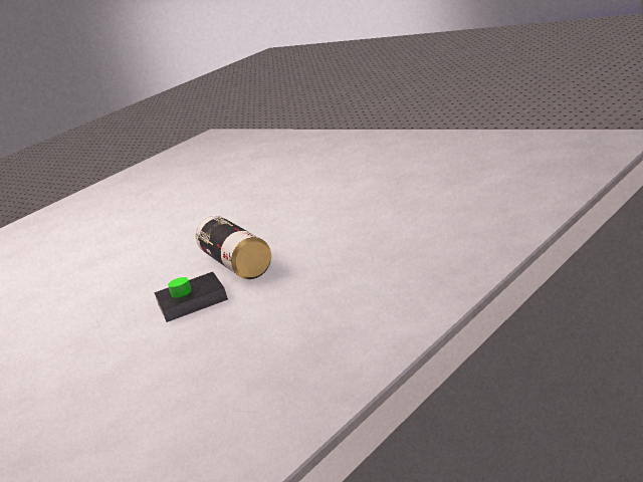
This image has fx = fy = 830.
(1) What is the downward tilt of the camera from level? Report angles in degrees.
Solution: 22
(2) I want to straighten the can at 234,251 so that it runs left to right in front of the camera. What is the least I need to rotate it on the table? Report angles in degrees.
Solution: 61
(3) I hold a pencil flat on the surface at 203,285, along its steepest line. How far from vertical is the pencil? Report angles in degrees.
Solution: 90
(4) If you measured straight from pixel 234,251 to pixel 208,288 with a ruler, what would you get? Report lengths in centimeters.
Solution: 5
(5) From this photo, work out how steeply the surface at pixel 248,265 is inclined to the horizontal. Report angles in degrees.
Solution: 90
